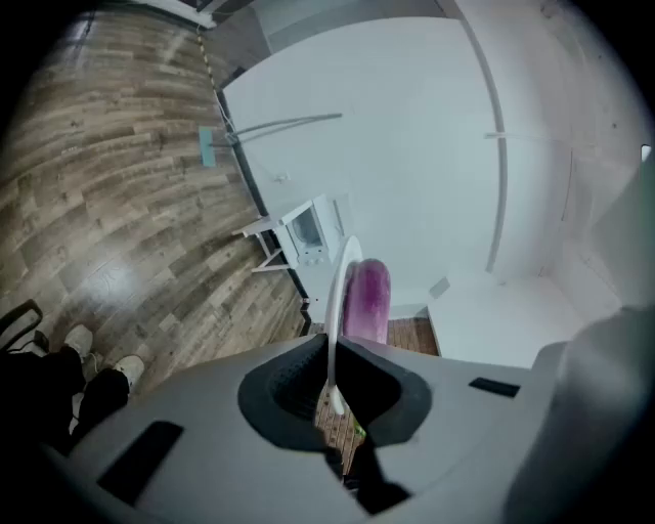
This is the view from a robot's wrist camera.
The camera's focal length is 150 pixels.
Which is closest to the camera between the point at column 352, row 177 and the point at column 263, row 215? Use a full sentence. For the point at column 352, row 177 versus the point at column 263, row 215, closer to the camera is the point at column 352, row 177.
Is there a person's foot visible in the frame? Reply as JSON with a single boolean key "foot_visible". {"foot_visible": true}
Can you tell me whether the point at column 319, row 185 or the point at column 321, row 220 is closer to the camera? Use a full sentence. The point at column 319, row 185 and the point at column 321, row 220 differ in depth, and the closer of them is the point at column 321, row 220.
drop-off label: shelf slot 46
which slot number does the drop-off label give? The label gives shelf slot 46.
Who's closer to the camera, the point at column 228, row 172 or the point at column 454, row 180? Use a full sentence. Of the point at column 228, row 172 and the point at column 454, row 180, the one in front from the camera's view is the point at column 454, row 180.
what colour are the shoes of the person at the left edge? White or off-white
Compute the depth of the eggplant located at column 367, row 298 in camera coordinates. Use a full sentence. The camera sees the eggplant located at column 367, row 298 at a depth of 12.4 cm.
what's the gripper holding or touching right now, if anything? It seems to have a thin white rounded item, seen edge-on, between its dark fingers, with a purple object right beside it.
